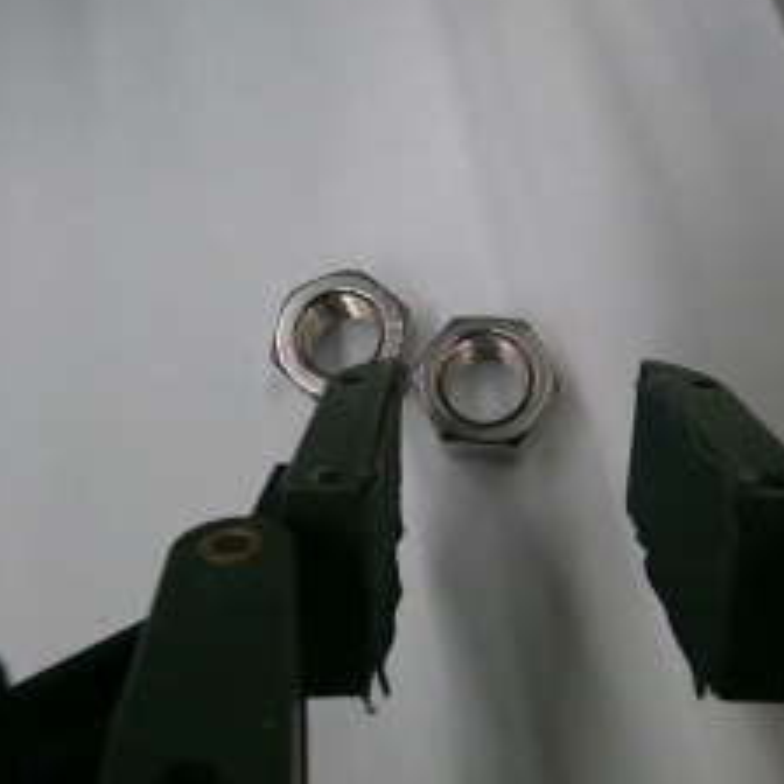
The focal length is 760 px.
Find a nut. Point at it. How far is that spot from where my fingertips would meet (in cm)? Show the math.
Where the fingertips would meet: at (503, 408), depth ≈ 11.2 cm
Nut: at (477, 337), depth ≈ 12.7 cm
Forward = object depth − fingertip depth = 12.7 − 11.2 = 1.5 cm
Right of the fingertips ≈ -0.3 cm
Down from the fingertips ≈ -1.1 cm
Straight-line distance = √(forward² + right² + down²) = √(1.5² + (-0.3)² + (-1.1)²) = 1.9 cm
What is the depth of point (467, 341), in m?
0.127
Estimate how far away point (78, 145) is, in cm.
15.3
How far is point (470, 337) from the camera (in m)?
0.127
